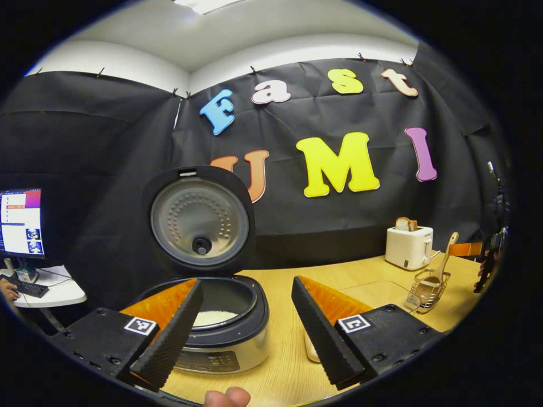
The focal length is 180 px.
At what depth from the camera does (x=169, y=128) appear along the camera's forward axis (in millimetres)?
974

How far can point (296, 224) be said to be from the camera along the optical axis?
773 millimetres

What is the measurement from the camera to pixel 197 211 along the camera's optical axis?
313 mm

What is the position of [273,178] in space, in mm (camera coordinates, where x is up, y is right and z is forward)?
(129, 10, 822)

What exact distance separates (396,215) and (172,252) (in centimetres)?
81.5

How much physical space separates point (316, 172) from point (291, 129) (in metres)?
0.273

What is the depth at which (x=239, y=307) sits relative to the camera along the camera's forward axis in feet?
0.923

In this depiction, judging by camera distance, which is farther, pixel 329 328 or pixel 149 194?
pixel 149 194

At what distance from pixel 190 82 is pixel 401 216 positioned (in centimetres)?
242.3

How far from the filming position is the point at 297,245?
2.512 ft

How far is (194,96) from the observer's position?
1.035m

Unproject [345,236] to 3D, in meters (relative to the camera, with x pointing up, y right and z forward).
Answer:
(-0.157, 0.319, 0.713)

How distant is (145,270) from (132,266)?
3.32 inches

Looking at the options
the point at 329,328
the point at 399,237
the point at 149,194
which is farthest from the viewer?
the point at 399,237

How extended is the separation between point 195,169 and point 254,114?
0.782m

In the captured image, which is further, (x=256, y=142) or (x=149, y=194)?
(x=256, y=142)

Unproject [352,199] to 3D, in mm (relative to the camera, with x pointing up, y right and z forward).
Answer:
(21, 343, 702)

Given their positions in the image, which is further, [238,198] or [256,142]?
[256,142]

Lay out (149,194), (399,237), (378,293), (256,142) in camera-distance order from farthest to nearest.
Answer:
(256,142) > (399,237) > (378,293) > (149,194)

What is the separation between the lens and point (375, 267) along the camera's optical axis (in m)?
0.587

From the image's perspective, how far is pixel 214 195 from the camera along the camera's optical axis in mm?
300

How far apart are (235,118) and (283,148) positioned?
15.01 inches

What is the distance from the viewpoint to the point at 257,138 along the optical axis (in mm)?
866
